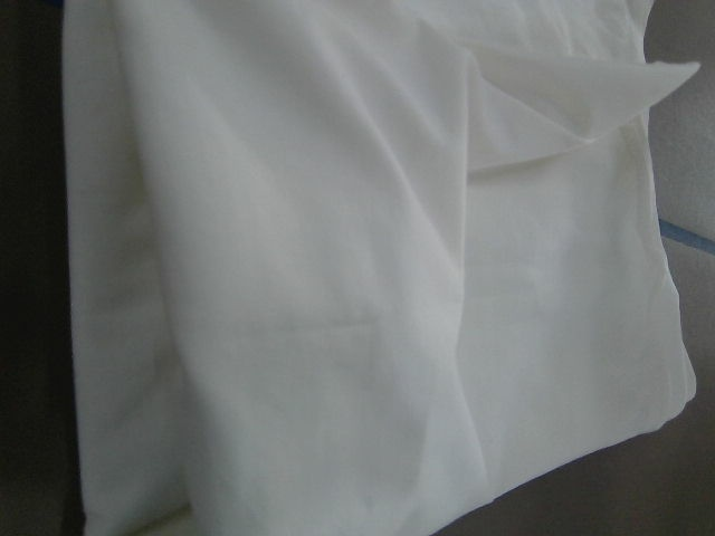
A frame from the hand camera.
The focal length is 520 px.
**Question:** which is deeper the spot at [517, 495] or the spot at [87, 199]
**Answer:** The spot at [517, 495] is the more distant one.

**Question:** Could you estimate how much farther the spot at [530, 187] is from the camera than the spot at [41, 518]?
**Answer:** It's 11.6 centimetres farther away.

**Question:** Which has the lower depth value, the spot at [112, 490] or the spot at [626, 48]?
**Answer:** The spot at [112, 490] is closest.

**Question:** For this image, determine the depth of the spot at [612, 403].
**Answer:** 30.7 centimetres, roughly.

**Question:** If you measured straight from the spot at [112, 490] to the spot at [517, 495] with a ruler, what would you get?
**Answer:** That's roughly 19.7 centimetres.

**Question:** How far are the spot at [626, 48] and the spot at [87, 199] from each other?
**Answer:** I get 30.7 centimetres.

